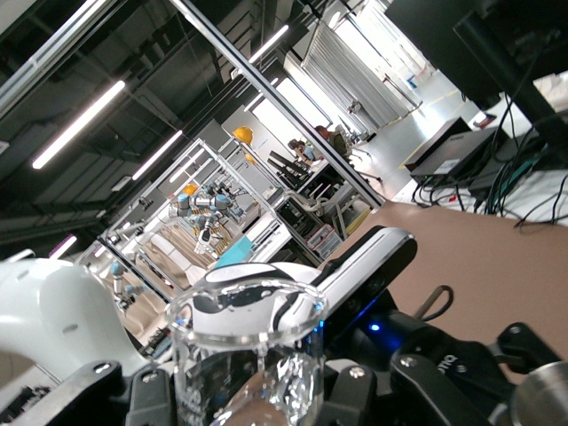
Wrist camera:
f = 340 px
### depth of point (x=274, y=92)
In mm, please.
1148 millimetres

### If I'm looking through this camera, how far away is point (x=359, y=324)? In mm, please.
200 millimetres

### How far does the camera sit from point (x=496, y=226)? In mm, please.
642 millimetres

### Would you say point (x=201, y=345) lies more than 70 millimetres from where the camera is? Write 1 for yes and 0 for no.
1

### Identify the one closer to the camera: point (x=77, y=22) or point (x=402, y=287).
point (x=402, y=287)

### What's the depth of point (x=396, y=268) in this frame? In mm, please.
208 millimetres

